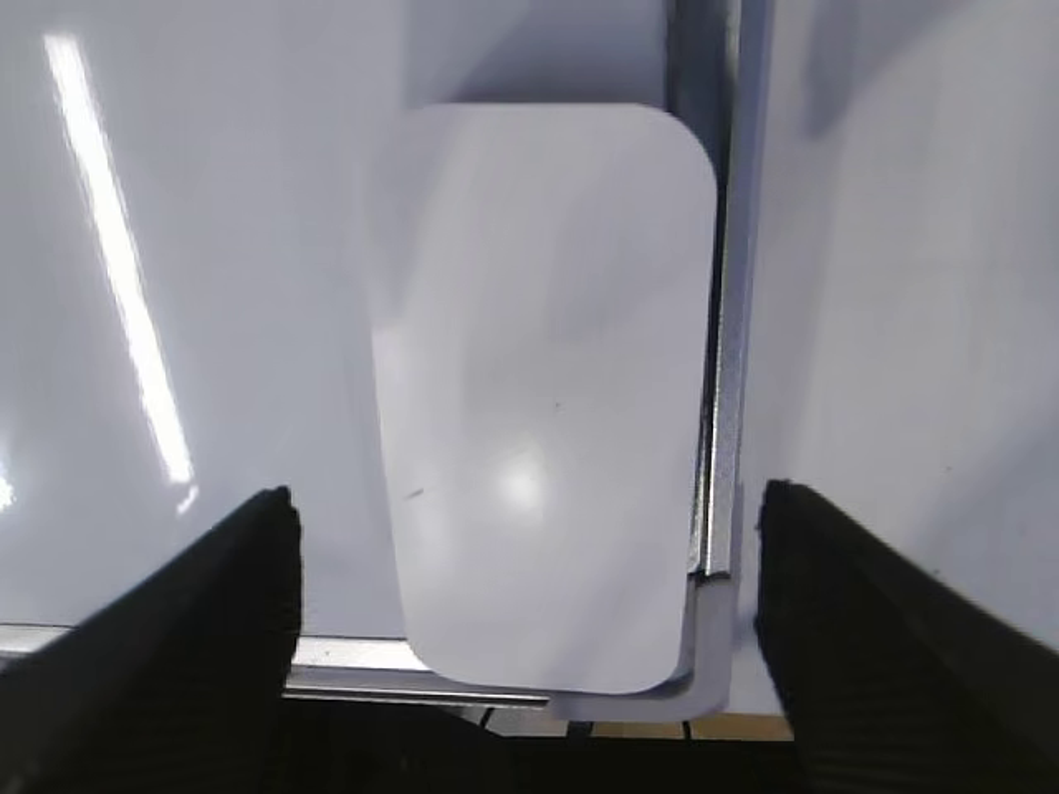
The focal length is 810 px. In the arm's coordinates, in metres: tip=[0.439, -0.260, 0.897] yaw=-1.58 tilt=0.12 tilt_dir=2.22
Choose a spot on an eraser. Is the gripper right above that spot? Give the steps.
Eraser: at (540, 387)
Going straight down, the gripper lands at: (541, 395)
Offset right in the image ~ -0.001 m
Offset up in the image ~ 0.001 m
Image right, in the arm's axes = (cos(yaw), sin(yaw)) = (cos(-1.58), sin(-1.58)) = (-0.009, -1.000)
Image up, in the arm's axes = (-sin(yaw), cos(yaw)) = (1.000, -0.009)
Move = offset right * image right + offset up * image up = -0.001 * (-0.009, -1.000) + 0.001 * (1.000, -0.009) = (0.001, 0.001) m
New position = tip + move = (0.439, -0.260) + (0.001, 0.001) = (0.440, -0.259) m
Length of the move = sqrt(0.001**2 + 0.001**2) = 0.001 m
Lined up (within 0.02 m)? 0.001 < 0.02, so yes
